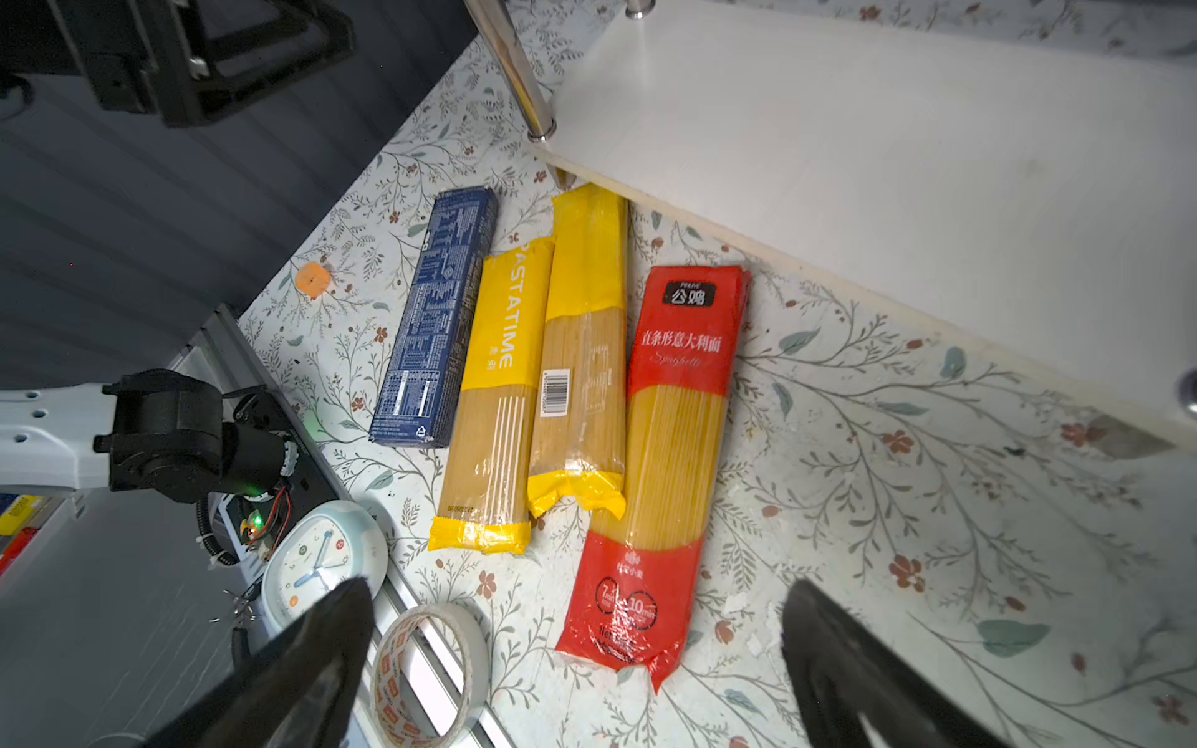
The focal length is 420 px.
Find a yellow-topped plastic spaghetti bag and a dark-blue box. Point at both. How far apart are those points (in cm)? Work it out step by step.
Yellow-topped plastic spaghetti bag: at (480, 520), depth ~ 33.1 cm
Dark-blue box: at (421, 385), depth ~ 39.2 cm
Difference in the image plane ~ 11.9 cm
Depth difference = 39.2 - 33.1 = 6.1 cm
Distance = sqrt(difference in the image plane**2 + depth difference**2) = sqrt(11.9**2 + 6.1**2) = 13.4 cm
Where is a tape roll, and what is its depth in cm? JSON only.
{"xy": [393, 715], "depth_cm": 31.6}
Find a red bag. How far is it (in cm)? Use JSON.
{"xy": [642, 554], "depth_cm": 28.1}
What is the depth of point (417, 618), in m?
0.333
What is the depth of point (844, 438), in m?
0.291
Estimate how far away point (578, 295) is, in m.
0.372
